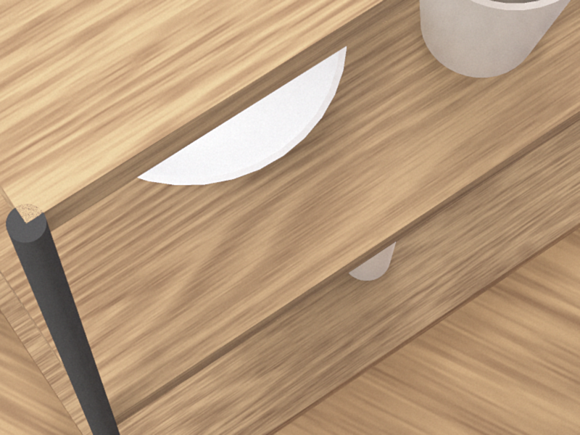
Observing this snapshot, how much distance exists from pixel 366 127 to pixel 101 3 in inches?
12.06

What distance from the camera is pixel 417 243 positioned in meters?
1.068

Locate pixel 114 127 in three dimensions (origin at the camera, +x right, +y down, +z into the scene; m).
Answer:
(-0.049, -0.025, 0.486)

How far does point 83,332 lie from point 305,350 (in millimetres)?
464

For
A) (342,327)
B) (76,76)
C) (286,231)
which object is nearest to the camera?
(76,76)

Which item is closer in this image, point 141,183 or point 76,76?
point 76,76

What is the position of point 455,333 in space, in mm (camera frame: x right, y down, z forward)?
(103, 72, 1070)

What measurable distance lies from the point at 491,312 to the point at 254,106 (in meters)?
0.339

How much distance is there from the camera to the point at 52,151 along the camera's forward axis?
1.584ft

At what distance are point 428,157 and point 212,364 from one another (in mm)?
301

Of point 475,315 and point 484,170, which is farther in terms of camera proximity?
point 475,315

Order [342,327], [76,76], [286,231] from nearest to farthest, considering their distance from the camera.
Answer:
[76,76], [286,231], [342,327]

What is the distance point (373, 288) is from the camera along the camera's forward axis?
3.473 ft

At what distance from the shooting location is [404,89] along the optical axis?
0.796 metres

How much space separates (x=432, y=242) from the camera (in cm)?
106.9

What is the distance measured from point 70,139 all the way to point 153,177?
25.1 centimetres

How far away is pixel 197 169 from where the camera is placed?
759 mm

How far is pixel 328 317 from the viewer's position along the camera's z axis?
1.052 metres

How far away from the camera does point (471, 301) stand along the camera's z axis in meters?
1.076

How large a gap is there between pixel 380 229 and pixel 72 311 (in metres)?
0.247

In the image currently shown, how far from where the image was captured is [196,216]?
0.774 meters

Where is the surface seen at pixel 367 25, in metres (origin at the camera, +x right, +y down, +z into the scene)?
(0.023, -0.057, 0.511)
